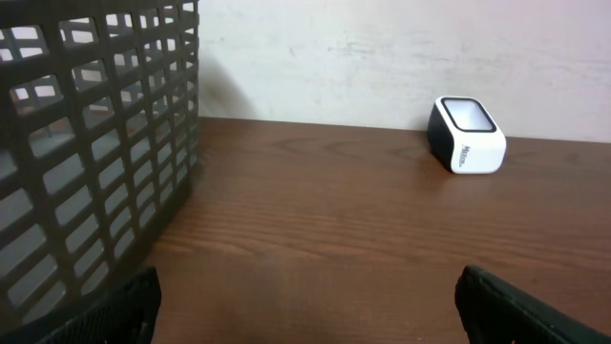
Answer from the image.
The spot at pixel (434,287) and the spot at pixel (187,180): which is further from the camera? the spot at pixel (187,180)
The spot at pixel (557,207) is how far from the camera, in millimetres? 424 millimetres
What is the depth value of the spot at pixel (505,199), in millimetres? 433 millimetres
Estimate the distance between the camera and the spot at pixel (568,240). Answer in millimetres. 369 millimetres
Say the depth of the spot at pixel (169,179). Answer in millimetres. 315 millimetres
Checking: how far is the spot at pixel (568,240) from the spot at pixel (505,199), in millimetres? 86 millimetres
